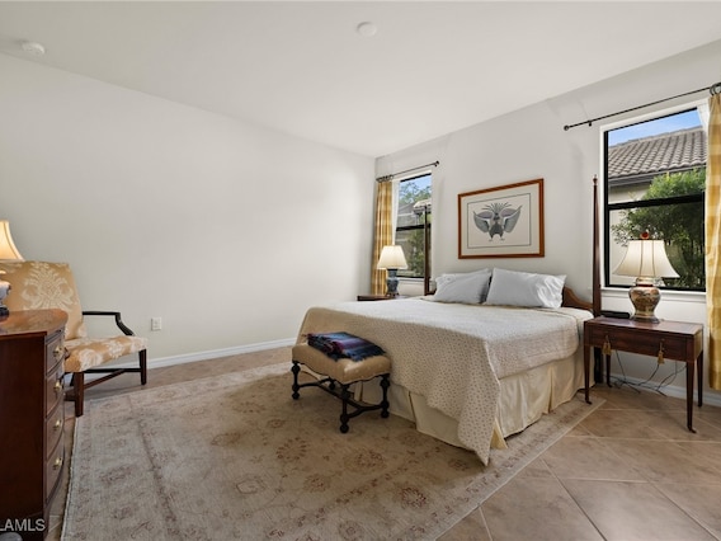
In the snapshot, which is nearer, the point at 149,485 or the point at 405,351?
the point at 149,485

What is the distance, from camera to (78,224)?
3148mm

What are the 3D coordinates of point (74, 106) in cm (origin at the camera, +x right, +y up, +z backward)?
(-253, 145, -312)

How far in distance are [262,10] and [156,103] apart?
1840mm

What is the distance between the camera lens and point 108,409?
97.7 inches

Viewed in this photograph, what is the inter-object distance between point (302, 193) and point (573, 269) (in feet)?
10.7

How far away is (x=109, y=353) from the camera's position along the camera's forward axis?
2.55 m

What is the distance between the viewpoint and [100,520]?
55.3 inches

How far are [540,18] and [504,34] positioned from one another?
0.24 metres

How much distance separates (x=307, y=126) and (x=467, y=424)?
145 inches

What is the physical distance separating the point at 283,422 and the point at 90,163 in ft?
9.56

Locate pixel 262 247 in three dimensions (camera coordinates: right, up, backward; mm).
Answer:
(-1197, 286, -4276)

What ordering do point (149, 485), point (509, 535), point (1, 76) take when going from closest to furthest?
point (509, 535) → point (149, 485) → point (1, 76)

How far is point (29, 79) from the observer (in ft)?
9.61

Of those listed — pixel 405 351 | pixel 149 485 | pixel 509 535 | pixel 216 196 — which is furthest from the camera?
pixel 216 196

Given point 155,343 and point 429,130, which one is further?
point 429,130

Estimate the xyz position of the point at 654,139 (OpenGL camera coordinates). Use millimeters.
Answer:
(2549, 1138, -3000)

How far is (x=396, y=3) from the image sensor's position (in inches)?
88.0

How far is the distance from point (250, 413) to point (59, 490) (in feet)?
3.37

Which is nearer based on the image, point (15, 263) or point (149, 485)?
point (149, 485)

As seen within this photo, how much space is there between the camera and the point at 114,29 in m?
2.54

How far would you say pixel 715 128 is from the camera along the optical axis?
8.25 ft

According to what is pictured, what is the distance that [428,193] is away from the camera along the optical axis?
192 inches
